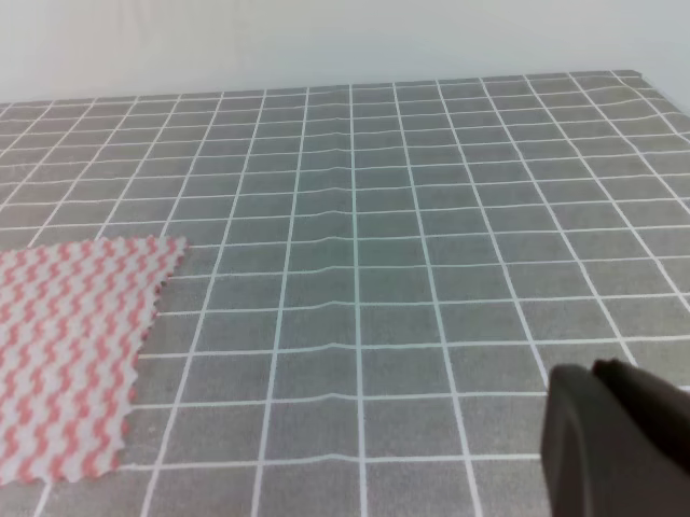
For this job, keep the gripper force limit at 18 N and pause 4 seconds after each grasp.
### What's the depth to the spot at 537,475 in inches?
Along the camera's viewing axis, the spot at 537,475 is 12.9 inches out.

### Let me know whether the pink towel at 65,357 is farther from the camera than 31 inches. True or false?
False

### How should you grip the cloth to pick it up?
Pinch an edge or corner gently.

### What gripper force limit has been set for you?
18 N

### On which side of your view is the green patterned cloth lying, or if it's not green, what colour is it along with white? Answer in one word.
Pink

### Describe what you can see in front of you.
A dark grey surface marked with a grid of pale lines fills most of the view, with a plain light background beyond it. A pink and white patterned cloth lies flat at the left edge, partly out of frame. Part of a dark gripper shows in the lower right corner.

